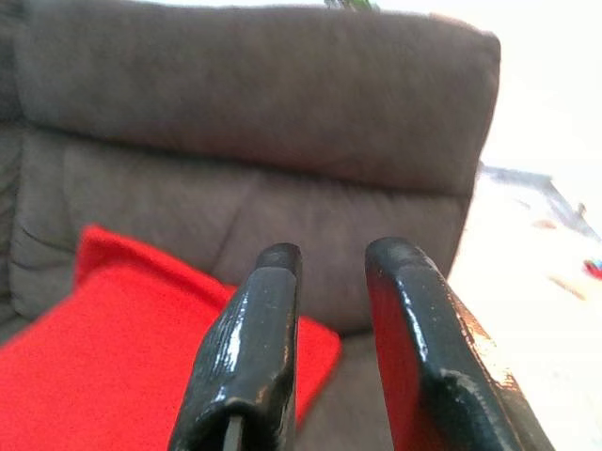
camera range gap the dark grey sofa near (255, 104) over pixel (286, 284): 399 millimeters
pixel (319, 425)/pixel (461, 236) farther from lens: pixel (461, 236)
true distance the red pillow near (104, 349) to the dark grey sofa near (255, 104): 328 millimeters
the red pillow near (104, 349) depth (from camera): 409 millimeters
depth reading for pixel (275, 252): 88 millimeters
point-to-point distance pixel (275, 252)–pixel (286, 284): 18 millimeters
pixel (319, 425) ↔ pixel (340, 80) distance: 383 millimeters
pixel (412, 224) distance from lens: 487 millimeters
